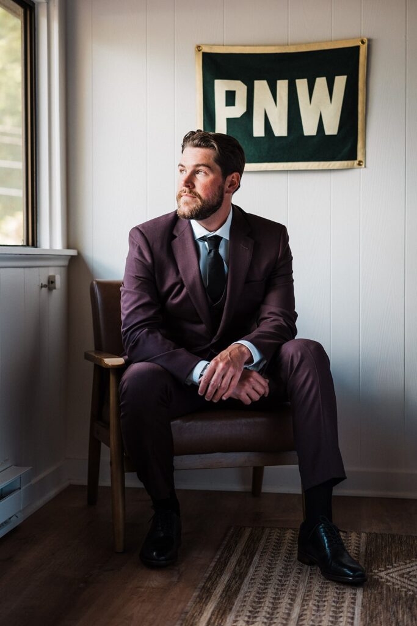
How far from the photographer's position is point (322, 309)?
2848 mm

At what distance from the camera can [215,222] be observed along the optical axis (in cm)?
249

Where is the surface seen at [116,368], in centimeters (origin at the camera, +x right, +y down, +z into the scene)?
(-30, 18, 224)

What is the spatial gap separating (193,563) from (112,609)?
1.20 ft

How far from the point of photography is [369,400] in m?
2.85

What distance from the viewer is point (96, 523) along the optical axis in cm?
250

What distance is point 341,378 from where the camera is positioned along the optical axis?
2.85 metres

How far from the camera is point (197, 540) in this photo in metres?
2.32

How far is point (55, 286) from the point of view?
2.84 metres

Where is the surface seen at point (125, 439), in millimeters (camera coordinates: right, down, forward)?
(-258, 392, 2148)

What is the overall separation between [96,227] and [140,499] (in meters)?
1.15

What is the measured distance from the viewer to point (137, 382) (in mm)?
2127

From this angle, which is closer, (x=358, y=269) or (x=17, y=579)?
(x=17, y=579)

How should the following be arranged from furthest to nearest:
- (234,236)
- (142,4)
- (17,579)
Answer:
(142,4)
(234,236)
(17,579)

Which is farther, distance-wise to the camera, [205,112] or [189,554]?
[205,112]

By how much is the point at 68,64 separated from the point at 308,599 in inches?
90.5

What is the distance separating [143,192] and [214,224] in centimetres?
56

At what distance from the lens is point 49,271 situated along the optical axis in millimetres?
2812

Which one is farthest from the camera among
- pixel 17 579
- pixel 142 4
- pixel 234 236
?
pixel 142 4

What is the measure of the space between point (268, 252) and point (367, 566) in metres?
1.09

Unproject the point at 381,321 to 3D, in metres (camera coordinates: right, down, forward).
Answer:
(0.70, 0.03, 2.81)

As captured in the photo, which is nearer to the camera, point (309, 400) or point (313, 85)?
point (309, 400)

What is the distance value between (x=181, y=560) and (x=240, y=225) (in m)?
1.16
